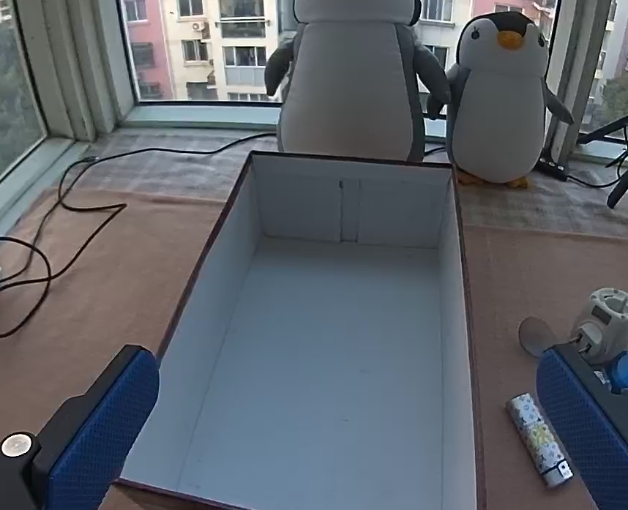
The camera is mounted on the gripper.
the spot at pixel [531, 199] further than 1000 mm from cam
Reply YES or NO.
NO
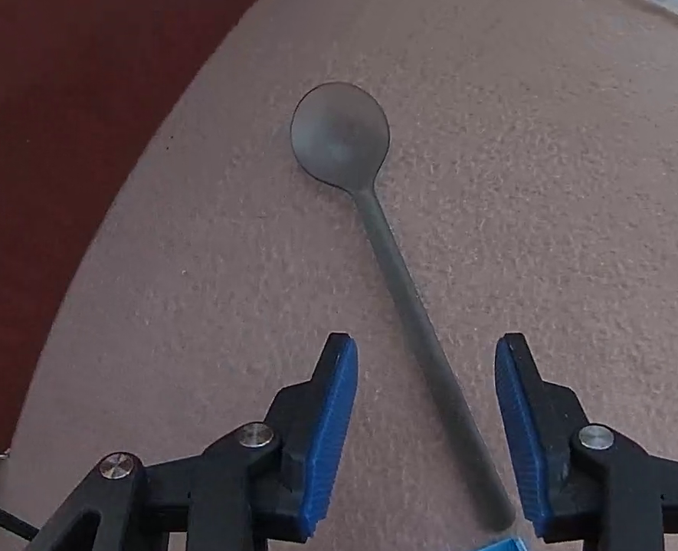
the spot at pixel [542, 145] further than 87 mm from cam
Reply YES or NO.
YES
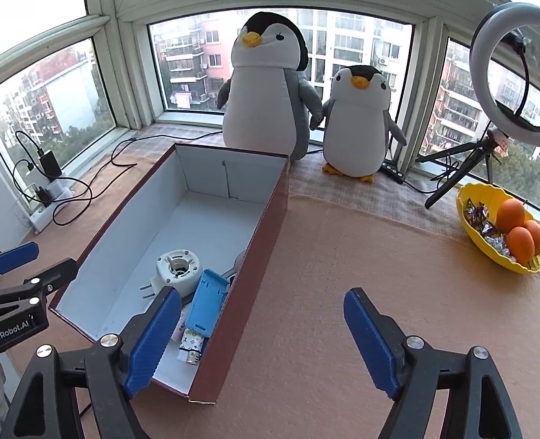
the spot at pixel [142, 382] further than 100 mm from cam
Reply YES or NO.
NO
